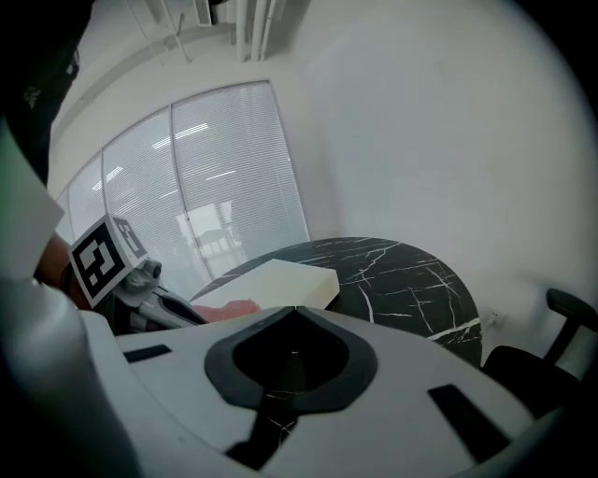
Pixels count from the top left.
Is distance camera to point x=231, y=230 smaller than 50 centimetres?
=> No
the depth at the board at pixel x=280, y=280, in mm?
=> 310 millimetres
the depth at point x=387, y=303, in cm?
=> 23.1 centimetres
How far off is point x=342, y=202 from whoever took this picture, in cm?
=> 121.6 centimetres
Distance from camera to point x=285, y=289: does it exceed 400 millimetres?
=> No
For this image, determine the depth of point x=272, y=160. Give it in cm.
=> 123.5 centimetres
